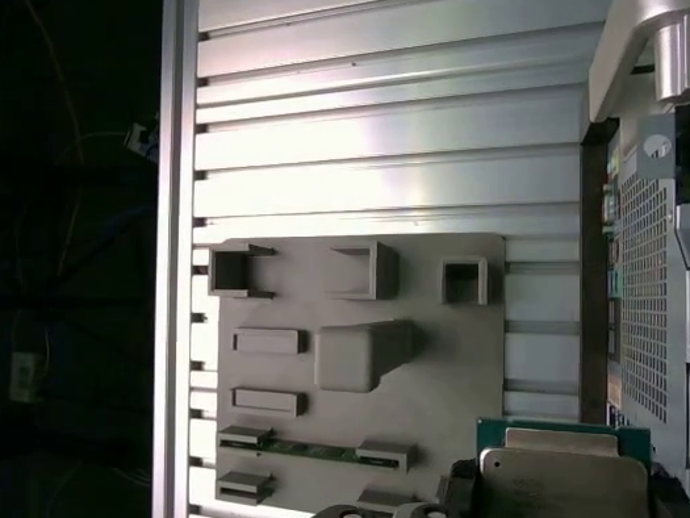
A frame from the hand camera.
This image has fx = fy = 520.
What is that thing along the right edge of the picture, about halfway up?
It is a metal panel perforated with lots of small holes, apparently part of a computer or server case.
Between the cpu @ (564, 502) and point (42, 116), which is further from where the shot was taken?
point (42, 116)
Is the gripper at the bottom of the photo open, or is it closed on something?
It looks closed on a flat metal-topped chip with a green edge.
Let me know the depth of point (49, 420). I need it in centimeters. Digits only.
148.1
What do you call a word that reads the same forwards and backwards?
It is called a palindrome.
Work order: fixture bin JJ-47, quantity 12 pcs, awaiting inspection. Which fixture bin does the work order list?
The work order lists fixture bin JJ-47.
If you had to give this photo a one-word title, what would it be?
Assembly
